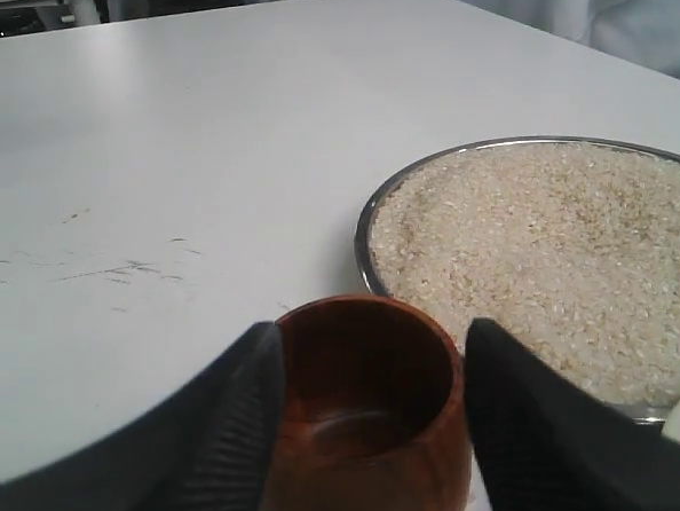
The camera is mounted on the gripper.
Operator: How far away is the wooden cup from the hand's fingertips?
Robot: About 9.0 centimeters
Operator: Can you confirm the rice at (593, 249) lies to the right of the end effector? True or false?
Robot: True
Operator: How far is the rice at (593, 249) in front of your fingers, counting only the direction they point?
Robot: About 18.0 centimeters
